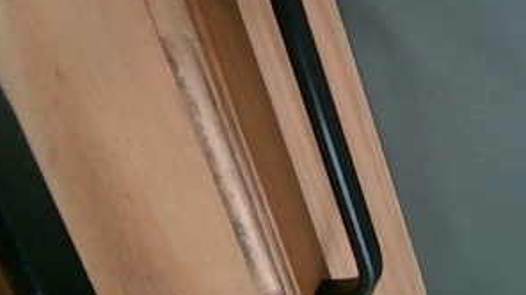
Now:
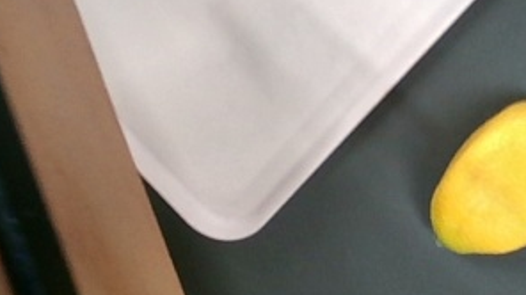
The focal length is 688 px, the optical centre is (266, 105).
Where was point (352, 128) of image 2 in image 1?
out of view
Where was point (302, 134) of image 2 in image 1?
out of view
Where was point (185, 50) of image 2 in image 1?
out of view
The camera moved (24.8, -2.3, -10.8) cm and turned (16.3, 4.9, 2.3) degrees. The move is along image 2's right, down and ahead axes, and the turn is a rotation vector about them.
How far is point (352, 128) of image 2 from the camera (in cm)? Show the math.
In image 1: out of view, so can't triangulate
Depth by eye ≈ 37.8 cm
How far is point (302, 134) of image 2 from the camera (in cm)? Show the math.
In image 1: out of view, so can't triangulate
Depth by eye ≈ 38.7 cm
